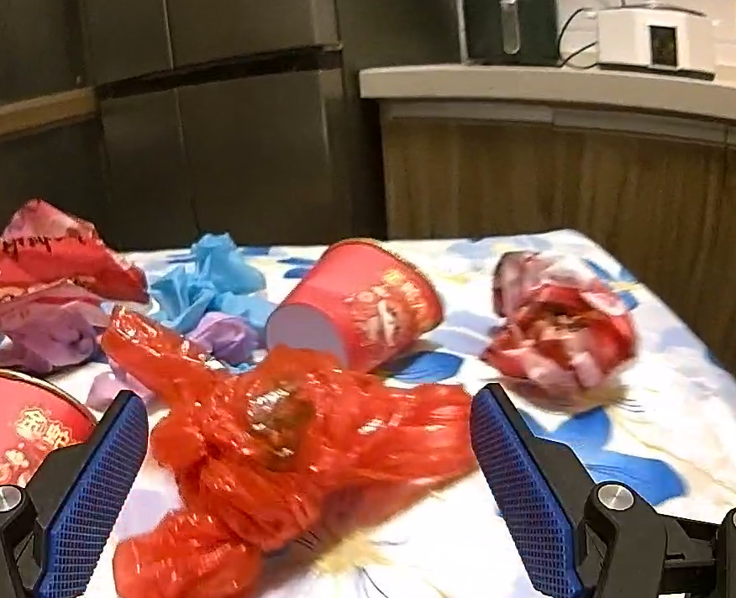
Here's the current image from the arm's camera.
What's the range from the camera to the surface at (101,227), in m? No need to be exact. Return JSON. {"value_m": 1.29}
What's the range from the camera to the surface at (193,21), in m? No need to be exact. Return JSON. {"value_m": 0.84}
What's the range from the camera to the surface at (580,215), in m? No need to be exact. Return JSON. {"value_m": 0.79}
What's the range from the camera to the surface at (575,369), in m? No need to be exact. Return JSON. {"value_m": 0.25}
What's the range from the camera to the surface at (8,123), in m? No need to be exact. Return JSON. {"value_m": 0.95}
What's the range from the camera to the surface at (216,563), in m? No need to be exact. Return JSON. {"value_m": 0.14}
